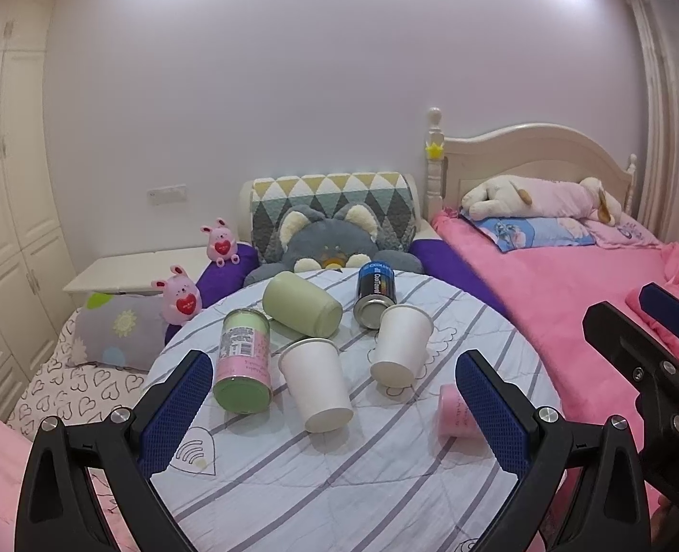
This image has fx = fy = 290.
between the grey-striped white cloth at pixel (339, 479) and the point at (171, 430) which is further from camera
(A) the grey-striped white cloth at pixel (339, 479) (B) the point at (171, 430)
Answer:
A
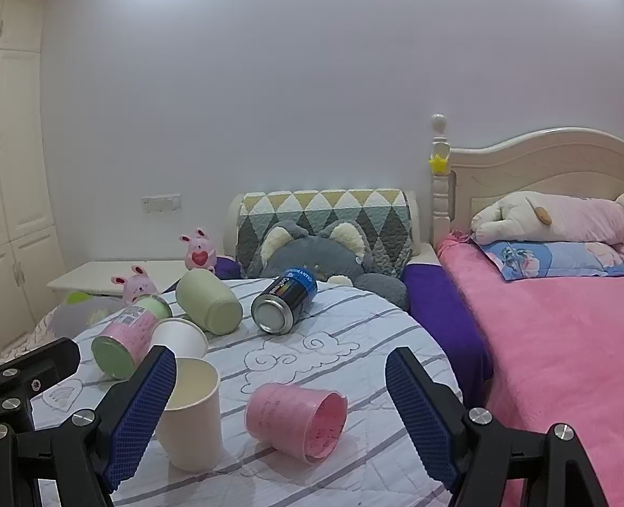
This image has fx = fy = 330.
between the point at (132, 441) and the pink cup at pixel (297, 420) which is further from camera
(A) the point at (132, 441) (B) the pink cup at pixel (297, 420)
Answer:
B
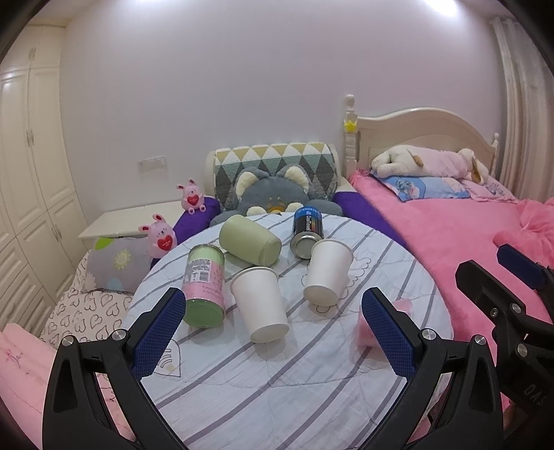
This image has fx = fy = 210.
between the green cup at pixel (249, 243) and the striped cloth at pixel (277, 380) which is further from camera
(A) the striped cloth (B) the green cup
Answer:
B
